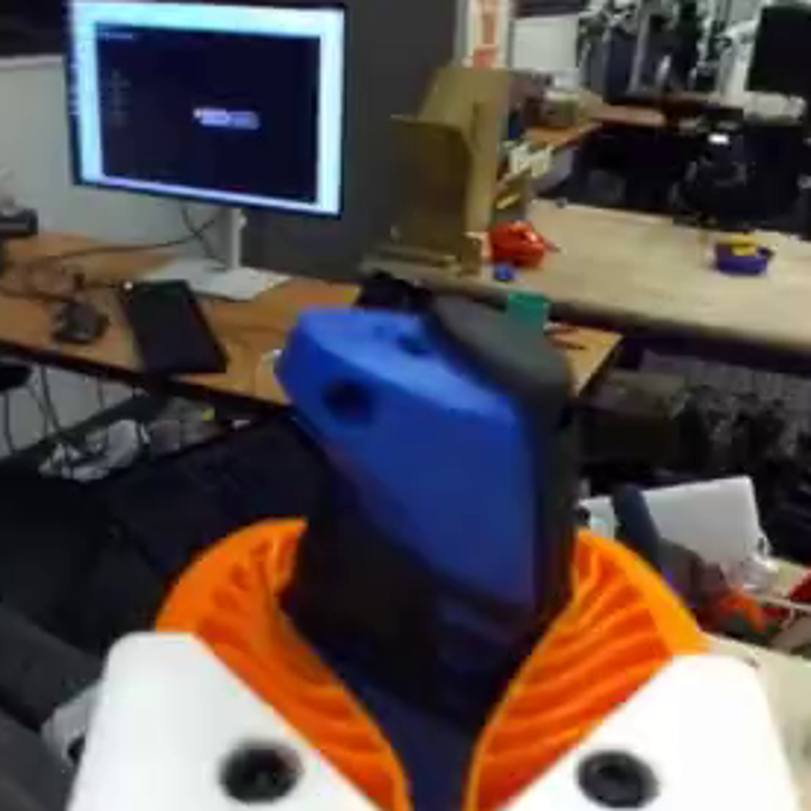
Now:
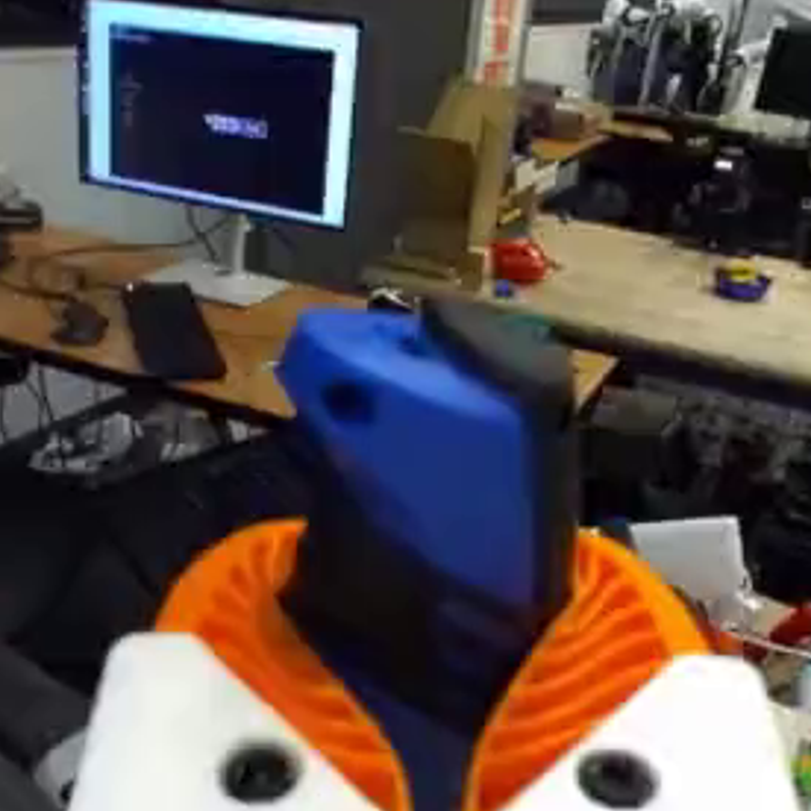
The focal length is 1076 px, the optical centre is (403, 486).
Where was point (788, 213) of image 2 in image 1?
[787, 189]
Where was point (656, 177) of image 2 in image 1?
[652, 160]
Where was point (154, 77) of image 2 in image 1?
[142, 75]
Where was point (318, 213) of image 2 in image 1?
[313, 201]
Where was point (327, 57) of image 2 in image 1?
[314, 44]
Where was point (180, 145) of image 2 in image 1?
[172, 142]
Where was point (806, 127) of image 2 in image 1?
[799, 105]
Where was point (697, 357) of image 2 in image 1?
[701, 330]
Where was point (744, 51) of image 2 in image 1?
[733, 33]
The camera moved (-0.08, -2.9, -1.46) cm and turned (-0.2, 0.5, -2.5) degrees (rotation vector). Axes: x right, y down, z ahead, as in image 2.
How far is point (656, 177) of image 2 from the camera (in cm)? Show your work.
Same point in image 1: (652, 160)
Lens distortion: small
Corrected for the turn = (652, 160) rotated by (0.2, -0.5, 2.5) degrees = (656, 168)
Disparity in y = 168 − 177 = -9 px, too small to triangulate
Depth ≈ 454.8 cm
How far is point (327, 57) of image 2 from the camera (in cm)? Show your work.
Same point in image 1: (314, 44)
Lens distortion: small
Corrected for the turn = (314, 44) rotated by (0.2, -0.5, 2.5) degrees = (324, 36)
Disparity in y = 36 − 57 = -21 px
Pixels from centre = 36 − 486 = -450 px
Depth = (focal length × move down − pixels from centre × move ahead) ÷ disparity = (1076 × (-2.9) − (-450) × (-1.46)) ÷ (-21) = (-3120.4 − 657) ÷ (-21) = -3777.4 ÷ (-21) = 179.9 cm
